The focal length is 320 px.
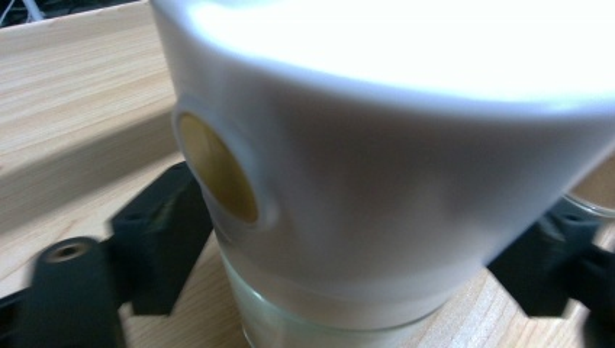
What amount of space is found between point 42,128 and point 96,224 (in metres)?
0.08

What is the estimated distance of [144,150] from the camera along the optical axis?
177 millimetres

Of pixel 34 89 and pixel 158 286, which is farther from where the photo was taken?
pixel 34 89

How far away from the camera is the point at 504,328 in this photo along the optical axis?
13.2cm

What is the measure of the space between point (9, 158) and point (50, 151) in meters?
0.02

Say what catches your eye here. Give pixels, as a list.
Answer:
- jar (406, 167)

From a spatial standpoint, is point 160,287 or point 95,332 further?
point 160,287

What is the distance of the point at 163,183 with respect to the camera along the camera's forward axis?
3.22 inches

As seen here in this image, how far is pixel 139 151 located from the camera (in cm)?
17.6

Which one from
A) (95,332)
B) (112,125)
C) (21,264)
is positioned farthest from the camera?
(112,125)

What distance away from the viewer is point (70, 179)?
161 millimetres

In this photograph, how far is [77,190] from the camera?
0.514 feet

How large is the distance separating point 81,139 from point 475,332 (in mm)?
221

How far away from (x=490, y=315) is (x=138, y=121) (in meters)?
0.21

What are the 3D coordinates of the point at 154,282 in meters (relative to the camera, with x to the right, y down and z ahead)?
(-0.034, 0.024, 0.070)

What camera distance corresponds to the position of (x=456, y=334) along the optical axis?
12.9cm

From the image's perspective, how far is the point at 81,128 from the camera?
0.18m

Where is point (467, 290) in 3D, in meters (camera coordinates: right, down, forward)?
(0.073, 0.053, 0.143)
